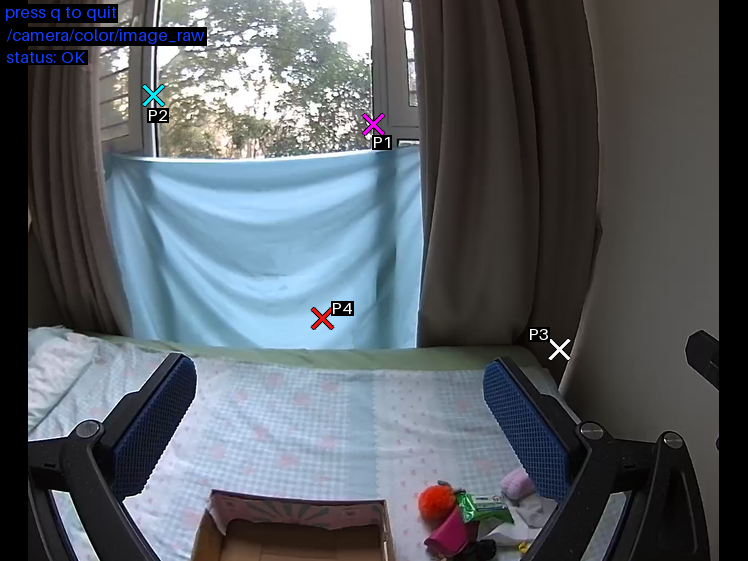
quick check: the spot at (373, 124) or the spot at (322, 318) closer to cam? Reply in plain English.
That would be the spot at (373, 124).
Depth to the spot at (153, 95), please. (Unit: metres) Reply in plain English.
I'd say 0.976 metres.
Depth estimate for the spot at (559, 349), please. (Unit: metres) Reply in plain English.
I'd estimate 1.070 metres.
